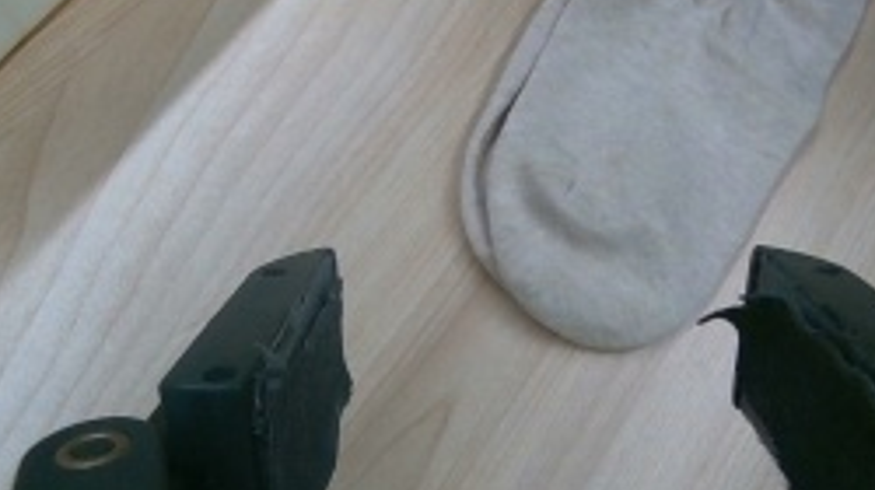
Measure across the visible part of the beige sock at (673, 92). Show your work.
True size: about 9.1 cm
Opposite edges: (536, 12), (790, 160)
Size in the image = sqrt((790 - 536)^2 + (160 - 12)^2) = 294 px
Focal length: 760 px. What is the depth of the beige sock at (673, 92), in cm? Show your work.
Distance from the camera = focal length * true size / size in the image = 760 * 9.1 / 294 = 23.5 cm
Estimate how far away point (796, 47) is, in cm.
24.6
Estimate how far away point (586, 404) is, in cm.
20.5
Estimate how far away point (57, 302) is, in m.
0.190
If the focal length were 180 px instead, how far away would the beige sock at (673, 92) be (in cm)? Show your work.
Distance from the camera = focal length * true size / size in the image = 180 * 9.1 / 294 = 5.6 cm
